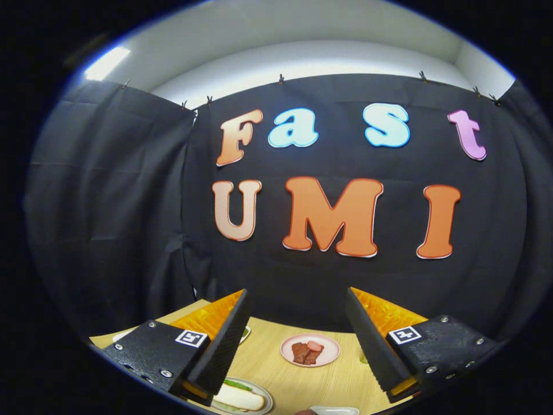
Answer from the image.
Question: what is distance between the pink plate at 310,350 and the spot at 421,198
Answer: Approximately 71 centimeters.

Question: Is the pink plate at 310,350 at a shallower depth than the spot at 152,306? Yes or no?
Answer: Yes.

Question: how far the spot at 345,85 from the spot at 393,142
Answer: Straight line: 43 centimeters.

Question: Next: depth of the spot at 345,85 minus depth of the spot at 399,153.
Answer: Looks like 12 centimeters.

